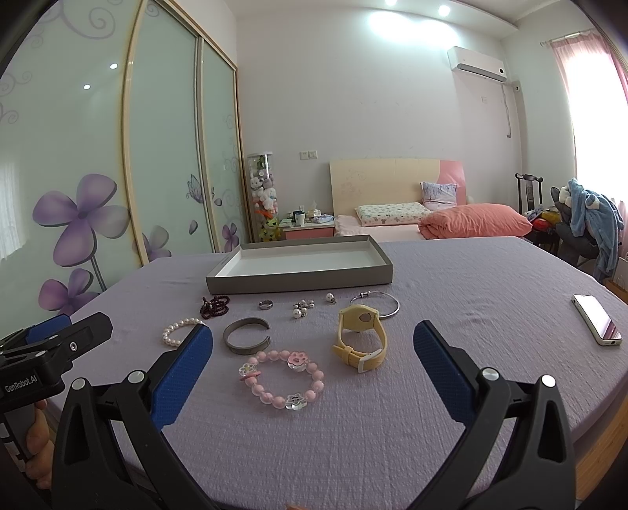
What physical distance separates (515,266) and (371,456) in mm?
487

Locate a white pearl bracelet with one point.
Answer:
[173, 332]

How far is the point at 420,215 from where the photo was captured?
193.8cm

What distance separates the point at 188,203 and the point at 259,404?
58.45 inches

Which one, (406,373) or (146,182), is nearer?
(406,373)

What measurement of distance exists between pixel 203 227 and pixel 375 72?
2.294 m

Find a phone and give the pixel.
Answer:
(597, 319)

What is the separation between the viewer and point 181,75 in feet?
3.596

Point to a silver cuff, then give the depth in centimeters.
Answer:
[246, 334], 29.8 centimeters

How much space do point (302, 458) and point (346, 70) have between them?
2.823 m

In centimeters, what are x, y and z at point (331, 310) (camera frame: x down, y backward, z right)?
(8.0, -34.1, 2.6)

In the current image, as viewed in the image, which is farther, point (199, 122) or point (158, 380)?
point (199, 122)

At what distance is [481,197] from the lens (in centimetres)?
231.9

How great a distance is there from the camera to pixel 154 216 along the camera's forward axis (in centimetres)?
104.0

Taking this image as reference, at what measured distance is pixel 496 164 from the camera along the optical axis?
2181 mm

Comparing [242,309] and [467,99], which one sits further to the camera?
[467,99]

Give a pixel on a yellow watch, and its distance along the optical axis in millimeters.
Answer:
[361, 339], 271 millimeters

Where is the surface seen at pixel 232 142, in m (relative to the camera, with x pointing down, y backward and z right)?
(-1.087, -2.077, -0.780)

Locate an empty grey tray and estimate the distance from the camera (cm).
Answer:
(298, 281), 39.7 cm

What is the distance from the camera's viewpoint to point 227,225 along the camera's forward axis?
192.2 centimetres

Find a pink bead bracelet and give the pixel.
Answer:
(283, 379)

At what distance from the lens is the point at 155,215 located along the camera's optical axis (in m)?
1.040

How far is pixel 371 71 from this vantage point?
1978mm
